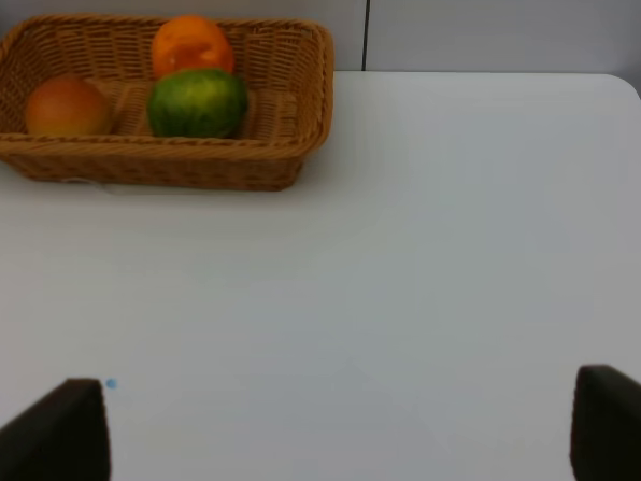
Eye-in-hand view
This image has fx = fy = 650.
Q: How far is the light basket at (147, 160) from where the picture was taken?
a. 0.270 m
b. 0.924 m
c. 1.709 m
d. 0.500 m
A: d.
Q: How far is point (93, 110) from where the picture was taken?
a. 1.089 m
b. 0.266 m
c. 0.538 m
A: c.
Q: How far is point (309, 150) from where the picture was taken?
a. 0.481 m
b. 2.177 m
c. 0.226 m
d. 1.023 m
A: a.
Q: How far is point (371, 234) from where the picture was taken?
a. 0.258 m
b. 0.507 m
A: b.
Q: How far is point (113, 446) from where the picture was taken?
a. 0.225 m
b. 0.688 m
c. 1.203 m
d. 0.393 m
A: d.
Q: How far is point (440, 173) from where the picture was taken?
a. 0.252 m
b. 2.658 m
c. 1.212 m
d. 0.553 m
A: d.
